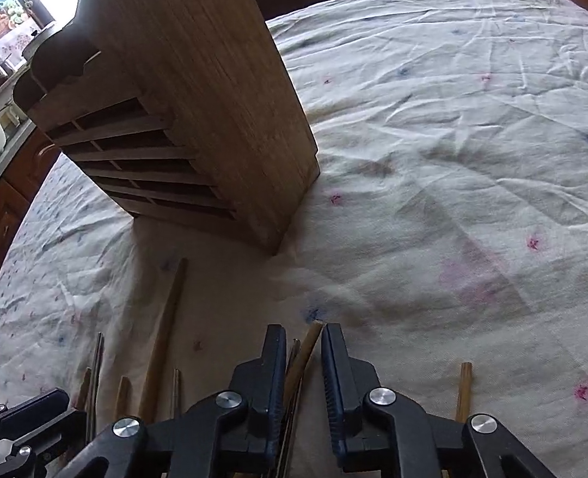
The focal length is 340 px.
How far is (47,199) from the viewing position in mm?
372

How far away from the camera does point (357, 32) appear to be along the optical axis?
0.270 metres

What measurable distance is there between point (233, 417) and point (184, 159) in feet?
0.299

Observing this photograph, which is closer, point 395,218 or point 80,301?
point 395,218

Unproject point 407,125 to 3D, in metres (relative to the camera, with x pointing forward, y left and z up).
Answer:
(0.173, -0.063, 0.064)

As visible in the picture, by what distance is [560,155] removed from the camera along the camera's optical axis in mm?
123

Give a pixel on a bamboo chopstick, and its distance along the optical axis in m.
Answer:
[308,345], 0.127 m

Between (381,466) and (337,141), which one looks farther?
(337,141)

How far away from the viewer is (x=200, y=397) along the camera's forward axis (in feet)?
0.428

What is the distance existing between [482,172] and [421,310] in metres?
0.074

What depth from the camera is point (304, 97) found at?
0.755 ft

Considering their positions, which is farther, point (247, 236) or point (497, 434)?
point (247, 236)

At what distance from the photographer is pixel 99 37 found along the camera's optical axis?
7.3 centimetres

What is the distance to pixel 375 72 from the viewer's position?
0.217 metres

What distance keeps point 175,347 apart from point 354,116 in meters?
0.166

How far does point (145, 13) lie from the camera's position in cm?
7.8

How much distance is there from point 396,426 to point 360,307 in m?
0.063

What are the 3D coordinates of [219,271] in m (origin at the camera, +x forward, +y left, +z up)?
(0.166, 0.038, -0.017)
